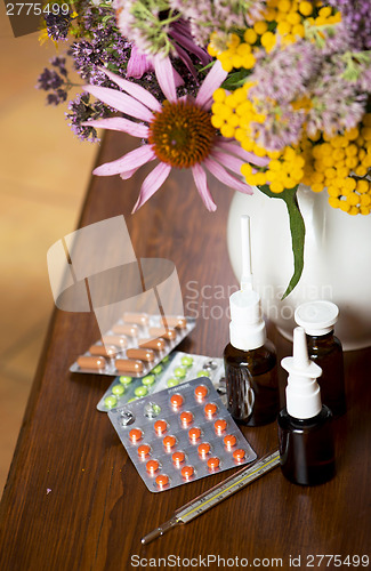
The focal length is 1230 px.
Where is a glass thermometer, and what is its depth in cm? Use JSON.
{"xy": [216, 495], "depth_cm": 69.6}
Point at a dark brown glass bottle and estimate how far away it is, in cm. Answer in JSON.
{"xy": [252, 384], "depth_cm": 72.6}
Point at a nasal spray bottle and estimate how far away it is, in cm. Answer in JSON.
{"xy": [249, 351], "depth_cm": 71.5}
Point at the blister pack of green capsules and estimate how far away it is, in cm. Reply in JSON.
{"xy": [162, 378], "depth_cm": 78.3}
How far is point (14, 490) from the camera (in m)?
0.722
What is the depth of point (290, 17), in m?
0.593
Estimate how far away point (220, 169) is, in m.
0.666
